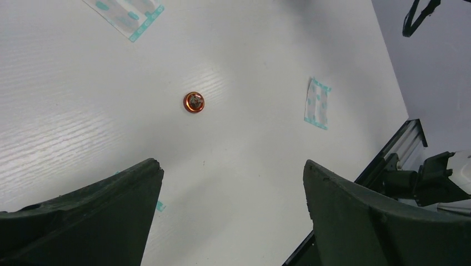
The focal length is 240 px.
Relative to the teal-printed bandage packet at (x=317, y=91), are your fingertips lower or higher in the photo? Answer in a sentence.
The fingertips are lower in the photo.
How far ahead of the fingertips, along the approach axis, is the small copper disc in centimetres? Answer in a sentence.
Projected onto the approach axis, the distance from the fingertips to the small copper disc comes to 13.7 centimeters.
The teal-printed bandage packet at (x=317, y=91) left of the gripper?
no
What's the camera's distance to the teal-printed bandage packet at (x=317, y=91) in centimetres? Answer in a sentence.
The range from the camera to the teal-printed bandage packet at (x=317, y=91) is 45.6 centimeters.
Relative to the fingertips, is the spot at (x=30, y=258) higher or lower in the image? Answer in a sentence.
In the image, the spot at (x=30, y=258) appears lower than the fingertips.
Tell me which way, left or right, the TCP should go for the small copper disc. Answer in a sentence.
With the gripper as reference, the small copper disc sits to the left.
